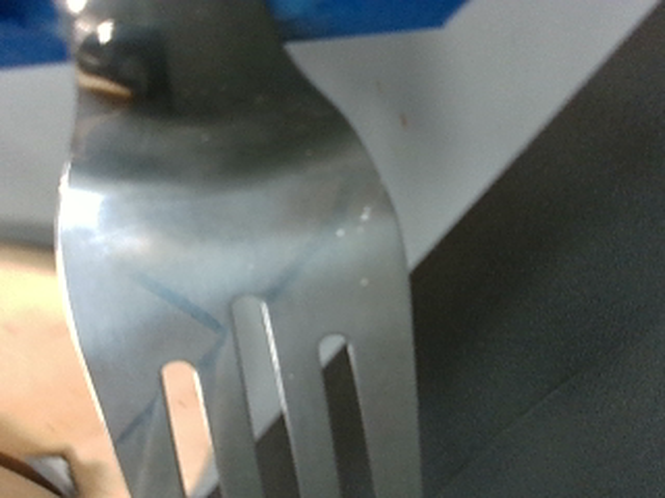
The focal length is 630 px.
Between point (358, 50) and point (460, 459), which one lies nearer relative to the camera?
point (358, 50)

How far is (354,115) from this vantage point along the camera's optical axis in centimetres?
14.7

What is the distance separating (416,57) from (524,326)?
0.22 metres

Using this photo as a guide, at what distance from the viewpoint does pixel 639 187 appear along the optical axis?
326 millimetres

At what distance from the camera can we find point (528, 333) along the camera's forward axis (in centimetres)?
32.5

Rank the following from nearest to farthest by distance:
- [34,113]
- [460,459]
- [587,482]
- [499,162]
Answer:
[34,113] → [499,162] → [587,482] → [460,459]

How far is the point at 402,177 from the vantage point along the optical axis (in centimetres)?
16.0

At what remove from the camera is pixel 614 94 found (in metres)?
0.37

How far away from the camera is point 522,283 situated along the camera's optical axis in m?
0.34

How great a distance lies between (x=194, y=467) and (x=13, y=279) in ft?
0.24

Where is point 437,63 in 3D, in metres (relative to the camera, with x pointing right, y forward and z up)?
(0.022, 0.146, 0.042)

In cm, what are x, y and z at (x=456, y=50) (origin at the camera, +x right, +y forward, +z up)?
(2.6, 14.5, 4.5)

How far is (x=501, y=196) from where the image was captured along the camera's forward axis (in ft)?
1.28

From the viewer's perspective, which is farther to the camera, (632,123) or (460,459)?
(632,123)

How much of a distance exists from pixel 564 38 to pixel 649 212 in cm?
19.4

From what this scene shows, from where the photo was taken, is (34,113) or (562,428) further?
(562,428)

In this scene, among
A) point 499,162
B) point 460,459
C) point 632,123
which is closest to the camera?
point 499,162

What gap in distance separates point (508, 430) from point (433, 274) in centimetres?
11.8

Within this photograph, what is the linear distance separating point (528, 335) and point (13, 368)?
0.25 m

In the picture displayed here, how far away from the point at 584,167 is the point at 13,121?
30.4 cm

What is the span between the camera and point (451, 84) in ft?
0.49

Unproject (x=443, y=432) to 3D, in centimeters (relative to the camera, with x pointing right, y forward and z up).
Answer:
(5.3, 33.1, -9.7)

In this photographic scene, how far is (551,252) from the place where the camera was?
343 mm
